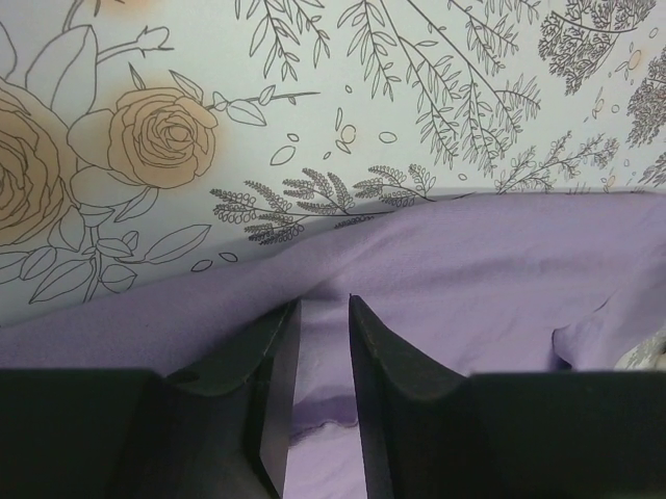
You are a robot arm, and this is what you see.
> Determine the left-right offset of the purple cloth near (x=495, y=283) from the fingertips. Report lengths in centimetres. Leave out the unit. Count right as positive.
9.1
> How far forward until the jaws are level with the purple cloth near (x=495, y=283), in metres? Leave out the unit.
0.043
